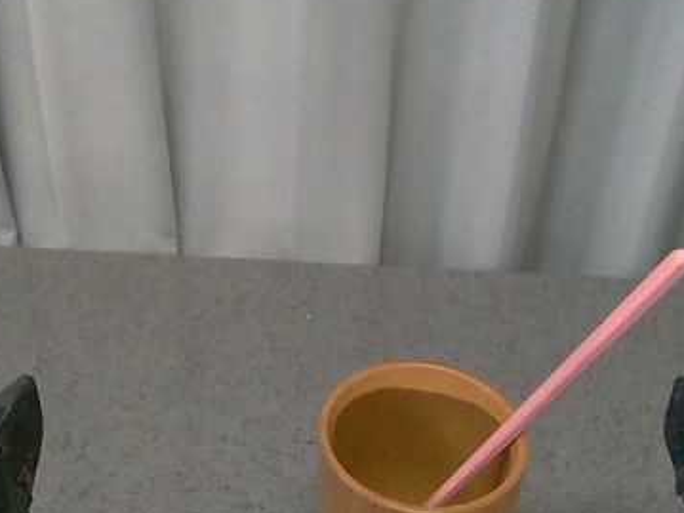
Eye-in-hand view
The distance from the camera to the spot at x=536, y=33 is 54.8 centimetres.
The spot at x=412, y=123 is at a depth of 62.6 centimetres.
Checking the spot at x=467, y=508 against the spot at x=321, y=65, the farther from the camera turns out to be the spot at x=321, y=65.
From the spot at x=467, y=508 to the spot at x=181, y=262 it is 39.9 centimetres.
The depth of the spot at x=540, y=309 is 60.8 centimetres.
